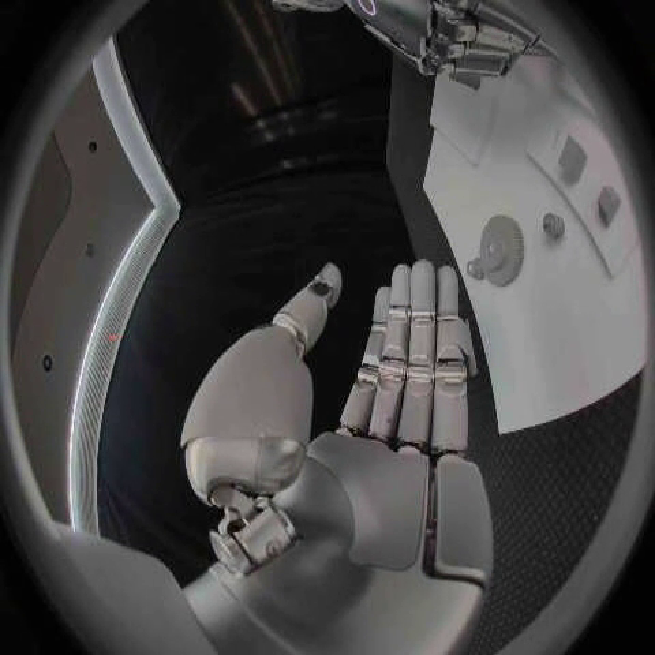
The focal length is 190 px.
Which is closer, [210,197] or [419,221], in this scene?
[419,221]

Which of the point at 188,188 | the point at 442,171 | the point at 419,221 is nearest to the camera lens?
the point at 442,171

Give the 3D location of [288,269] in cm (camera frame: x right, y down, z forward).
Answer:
(-23.7, -27.2, 101.1)

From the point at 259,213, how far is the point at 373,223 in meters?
0.839

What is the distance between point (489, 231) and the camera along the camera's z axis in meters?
0.146

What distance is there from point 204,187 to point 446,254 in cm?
207.1

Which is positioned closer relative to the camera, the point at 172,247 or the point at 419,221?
the point at 419,221

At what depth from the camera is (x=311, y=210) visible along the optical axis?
1182 mm

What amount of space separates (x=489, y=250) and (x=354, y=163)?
4.837 feet

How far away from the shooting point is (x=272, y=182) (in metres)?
1.407

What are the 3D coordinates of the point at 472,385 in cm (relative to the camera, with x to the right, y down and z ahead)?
(20.8, 6.5, 22.1)

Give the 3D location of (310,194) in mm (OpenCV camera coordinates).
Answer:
(-153, -815, 1258)

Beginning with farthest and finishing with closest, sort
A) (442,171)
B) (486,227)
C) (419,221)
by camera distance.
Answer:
(419,221), (442,171), (486,227)

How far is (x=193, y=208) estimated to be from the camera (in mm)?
1509

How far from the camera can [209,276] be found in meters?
1.091

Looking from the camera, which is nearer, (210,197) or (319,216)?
(319,216)

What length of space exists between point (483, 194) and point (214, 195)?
2.097m

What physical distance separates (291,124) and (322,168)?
1.299 ft

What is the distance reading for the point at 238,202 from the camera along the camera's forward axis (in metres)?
1.369

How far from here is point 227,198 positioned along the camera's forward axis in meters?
1.430

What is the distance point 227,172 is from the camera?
128.0 centimetres

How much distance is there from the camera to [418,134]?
27.8cm

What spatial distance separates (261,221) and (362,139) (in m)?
0.881
